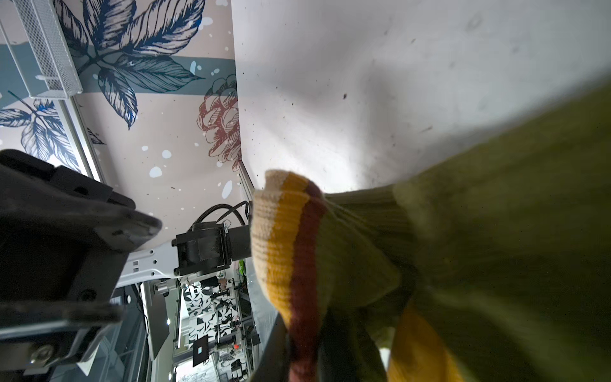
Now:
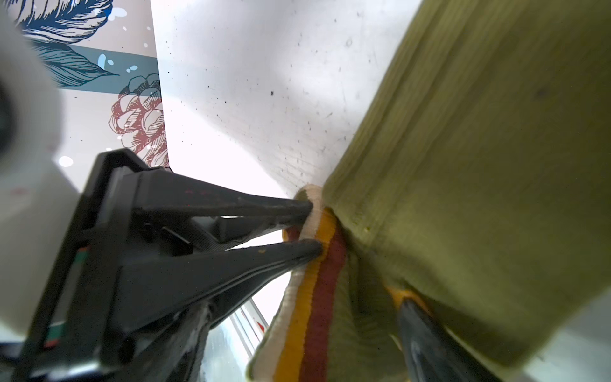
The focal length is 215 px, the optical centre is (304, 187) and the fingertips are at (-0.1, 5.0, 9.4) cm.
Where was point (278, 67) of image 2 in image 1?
[354, 66]
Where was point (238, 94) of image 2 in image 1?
[306, 96]
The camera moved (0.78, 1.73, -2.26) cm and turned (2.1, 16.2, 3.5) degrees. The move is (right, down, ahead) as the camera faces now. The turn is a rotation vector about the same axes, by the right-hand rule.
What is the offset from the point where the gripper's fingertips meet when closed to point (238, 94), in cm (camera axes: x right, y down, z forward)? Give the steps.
Match in image 1: (306, 96)
Lens distortion: small, but non-square pixels can throw off triangulation
Depth by eye ≈ 20.2 cm
Right of the camera ≈ -6.2 cm
Down from the camera ≈ -8.2 cm
From the fingertips = (right, down, depth) - fingertips = (-6.2, -8.2, 20.2) - (-0.1, 5.0, 9.4) = (-6.1, -13.2, 10.8) cm
Between the fingers? no
